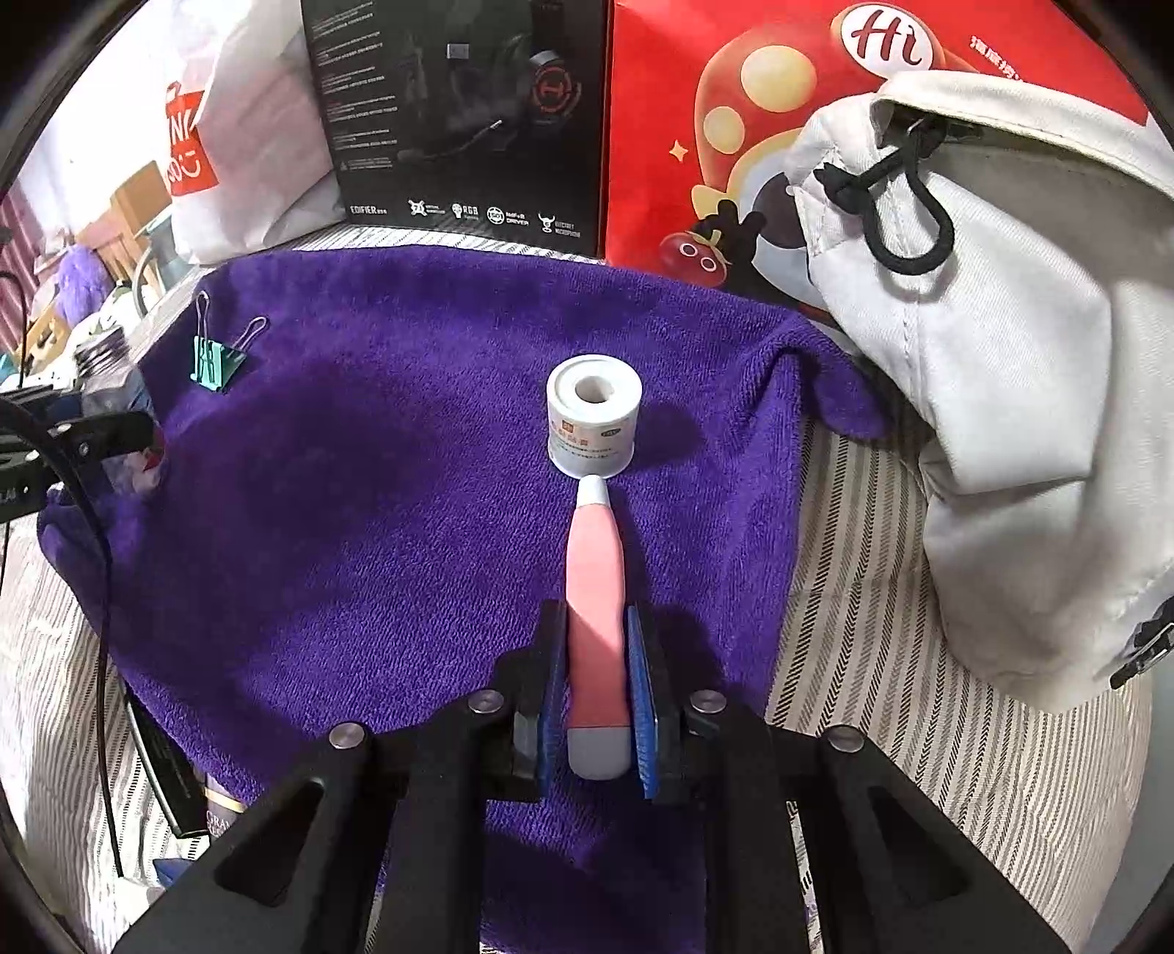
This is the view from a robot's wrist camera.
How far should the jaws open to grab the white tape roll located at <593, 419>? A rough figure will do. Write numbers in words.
three centimetres

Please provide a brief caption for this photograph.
A gripper holds a pink object above a purple cloth, with various household items around it.

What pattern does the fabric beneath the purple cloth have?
Dark stripes on a pale background

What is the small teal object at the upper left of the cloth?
A binder clip

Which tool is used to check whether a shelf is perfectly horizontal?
A spirit level

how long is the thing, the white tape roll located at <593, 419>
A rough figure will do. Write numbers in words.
four centimetres

